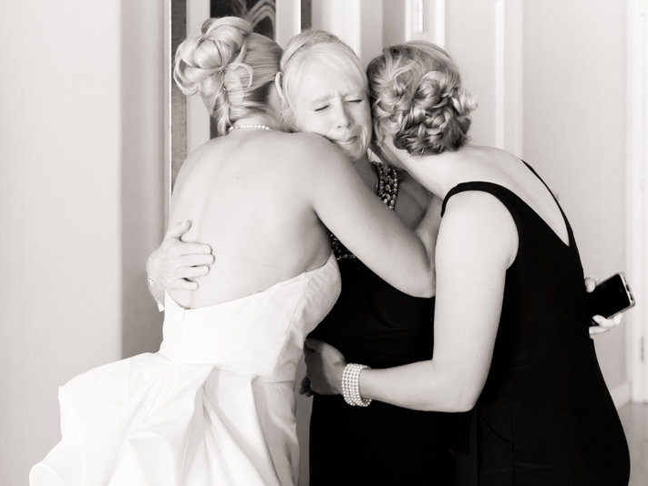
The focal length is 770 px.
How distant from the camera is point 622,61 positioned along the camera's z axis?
15.8ft

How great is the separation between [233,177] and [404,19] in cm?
166

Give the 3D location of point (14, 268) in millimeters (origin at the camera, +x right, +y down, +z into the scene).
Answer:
(-871, 72, 2174)

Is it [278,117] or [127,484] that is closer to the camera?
[127,484]

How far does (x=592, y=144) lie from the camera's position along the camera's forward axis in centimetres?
454

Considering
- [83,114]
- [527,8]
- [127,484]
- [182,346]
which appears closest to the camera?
[127,484]

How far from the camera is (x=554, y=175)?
166 inches

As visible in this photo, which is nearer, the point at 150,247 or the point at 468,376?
the point at 468,376

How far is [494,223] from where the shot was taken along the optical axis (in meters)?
1.45

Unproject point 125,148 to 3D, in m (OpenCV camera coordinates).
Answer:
(-0.53, -0.25, 2.07)

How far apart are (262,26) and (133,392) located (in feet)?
4.39

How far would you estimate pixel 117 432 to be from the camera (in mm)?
1488

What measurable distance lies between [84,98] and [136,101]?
0.14 m

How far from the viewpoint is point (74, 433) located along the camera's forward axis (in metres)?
1.52

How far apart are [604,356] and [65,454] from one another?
3810 mm

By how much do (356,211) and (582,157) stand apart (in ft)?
10.5

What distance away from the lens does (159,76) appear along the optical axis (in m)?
2.20

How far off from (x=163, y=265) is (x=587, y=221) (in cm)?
334

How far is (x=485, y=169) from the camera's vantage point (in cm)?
157

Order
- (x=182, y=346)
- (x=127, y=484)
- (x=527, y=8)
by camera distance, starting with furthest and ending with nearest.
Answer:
1. (x=527, y=8)
2. (x=182, y=346)
3. (x=127, y=484)

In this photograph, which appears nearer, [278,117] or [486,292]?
[486,292]

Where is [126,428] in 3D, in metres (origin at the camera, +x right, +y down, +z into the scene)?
(-0.38, 0.36, 1.50)

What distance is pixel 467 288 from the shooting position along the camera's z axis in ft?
4.75
